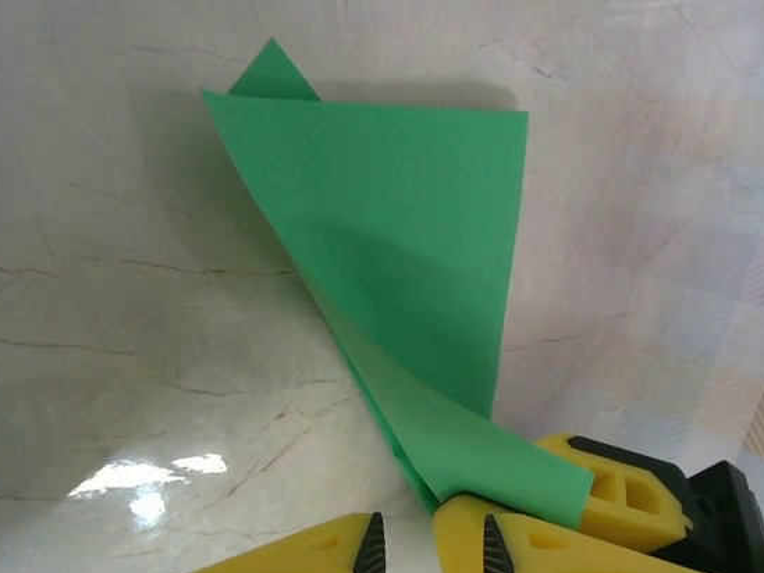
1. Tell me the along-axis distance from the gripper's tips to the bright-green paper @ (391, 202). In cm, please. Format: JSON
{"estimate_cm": 5}
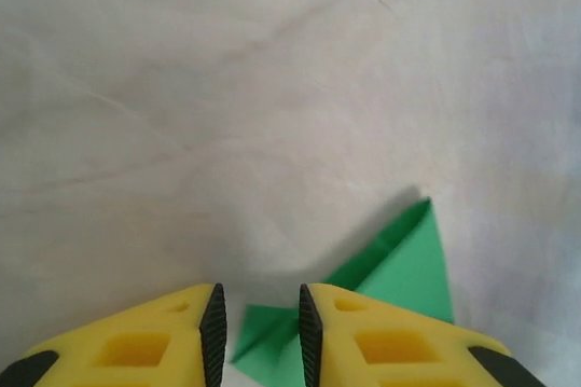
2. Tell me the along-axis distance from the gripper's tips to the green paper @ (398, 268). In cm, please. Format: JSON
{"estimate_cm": 3}
